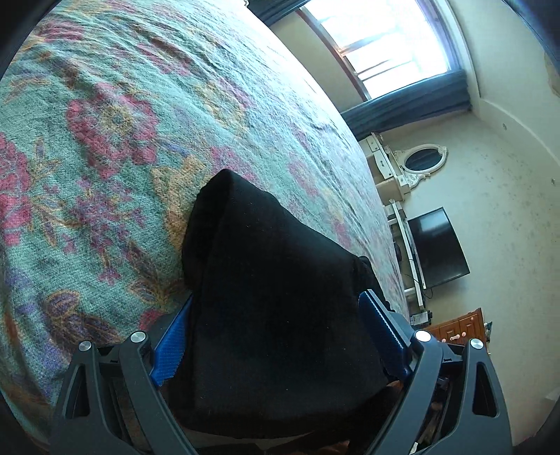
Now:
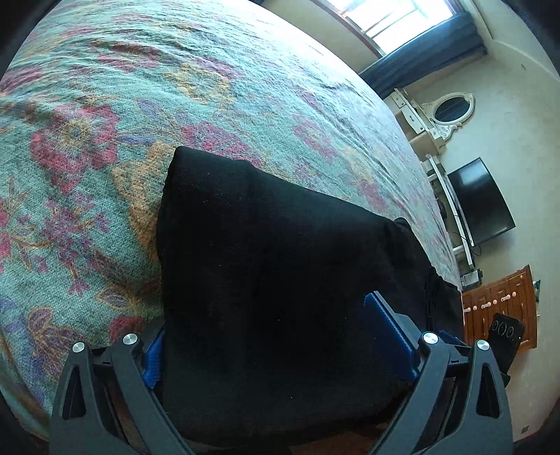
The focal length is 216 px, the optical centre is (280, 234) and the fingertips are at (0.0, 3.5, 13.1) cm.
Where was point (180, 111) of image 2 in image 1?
[208, 130]
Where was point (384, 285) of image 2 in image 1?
[352, 311]
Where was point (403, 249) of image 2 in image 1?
[365, 283]
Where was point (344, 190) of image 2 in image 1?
[322, 227]
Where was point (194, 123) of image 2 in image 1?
[219, 145]
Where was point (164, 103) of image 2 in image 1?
[195, 118]
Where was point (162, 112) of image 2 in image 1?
[195, 127]
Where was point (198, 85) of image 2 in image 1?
[221, 107]
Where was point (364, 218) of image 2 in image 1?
[339, 252]
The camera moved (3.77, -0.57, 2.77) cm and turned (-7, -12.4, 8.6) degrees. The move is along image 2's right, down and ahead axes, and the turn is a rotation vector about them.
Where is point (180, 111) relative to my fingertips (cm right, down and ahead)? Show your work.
Match in image 1: (208, 130)
Lens distortion: too large to triangulate
Estimated depth ≈ 13.8 cm
Right of the camera ≈ -8.0 cm
Down from the camera ≈ -9.8 cm
From the fingertips = (right, down, depth) − fingertips = (-8.0, -9.8, 13.8) − (0.0, 3.5, 13.1) = (-8.0, -13.3, 0.7) cm
Between the fingers? no
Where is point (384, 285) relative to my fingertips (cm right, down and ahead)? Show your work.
Match in image 1: (352, 311)
Lens distortion: too large to triangulate
Estimated depth ≈ 17.8 cm
Right of the camera ≈ 9.6 cm
Down from the camera ≈ 4.7 cm
From the fingertips = (right, down, depth) − fingertips = (9.6, 4.7, 17.8) − (0.0, 3.5, 13.1) = (9.6, 1.2, 4.7) cm
Between the fingers? no
